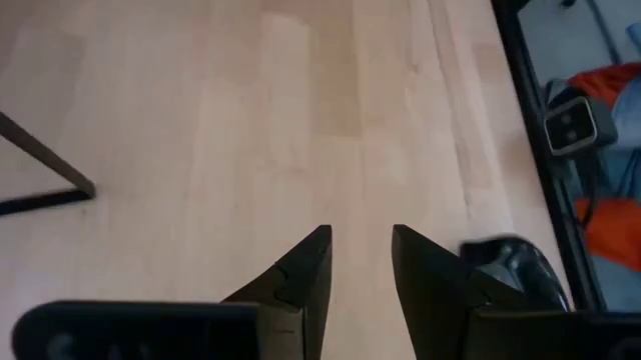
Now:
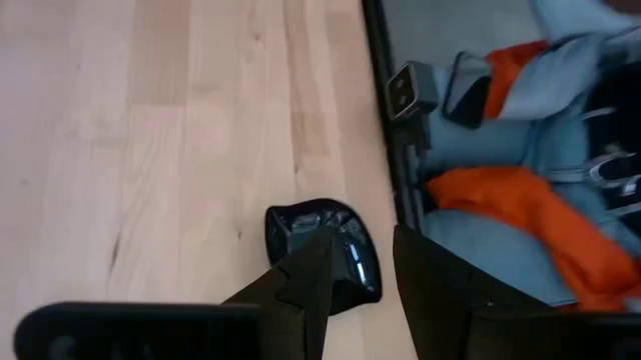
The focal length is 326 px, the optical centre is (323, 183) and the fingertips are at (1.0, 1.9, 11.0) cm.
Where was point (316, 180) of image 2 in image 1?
[485, 211]
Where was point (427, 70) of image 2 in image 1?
[601, 106]
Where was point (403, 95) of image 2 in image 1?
[571, 130]
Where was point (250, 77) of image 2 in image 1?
[414, 107]
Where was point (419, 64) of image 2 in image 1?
[590, 100]
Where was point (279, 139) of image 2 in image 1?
[448, 169]
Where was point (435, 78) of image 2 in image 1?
[612, 115]
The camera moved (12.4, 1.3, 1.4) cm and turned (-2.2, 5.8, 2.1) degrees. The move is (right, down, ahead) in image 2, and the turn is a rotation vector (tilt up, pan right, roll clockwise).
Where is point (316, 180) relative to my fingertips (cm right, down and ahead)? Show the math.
In image 1: (485, 211)
Lens distortion: small
With the camera's turn undone = (485, 211) rotated by (2.2, -5.8, -2.1) degrees = (446, 192)
Parallax in x = 446 − 316 = 130 px
Pixels from centre = 446 − 323 = 123 px
Depth = (focal length × move right − pixels from centre × move ahead) / parallax = (326 × 12.4 − 123 × 1.4) / 130 = (4042.4 − 172.2) / 130 = 3870.2 / 130 = 29.8 cm
Right of the camera = (x − centre x) × depth / focal length = (316 − 323) × 29.8 / 326 = -0.6 cm
Down from the camera = (y − centre y) × depth / focal length = (180 − 183) × 29.8 / 326 = -0.3 cm
Offset = (right, down, depth) − fingertips = (-0.6, -0.3, 29.8) − (1.0, 1.9, 11.0) = (-1.6, -2.2, 18.8) cm
Between the fingers? no
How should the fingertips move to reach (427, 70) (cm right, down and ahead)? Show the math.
In image 1: (601, 106)
Lens distortion: small
With the camera's turn undone = (601, 106) rotated by (2.2, -5.8, -2.1) degrees = (548, 90)
Parallax in x = 548 − 427 = 121 px
Pixels from centre = 548 − 323 = 225 px
Depth = (focal length × move right − pixels from centre × move ahead) / parallax = (326 × 12.4 − 225 × 1.4) / 121 = (4042.4 − 315) / 121 = 3727.4 / 121 = 30.8 cm
Right of the camera = (x − centre x) × depth / focal length = (427 − 323) × 30.8 / 326 = 9.8 cm
Down from the camera = (y − centre y) × depth / focal length = (70 − 183) × 30.8 / 326 = -10.7 cm
Offset = (right, down, depth) − fingertips = (9.8, -10.7, 30.8) − (1.0, 1.9, 11.0) = (8.8, -12.6, 19.8) cm
Between the fingers? no
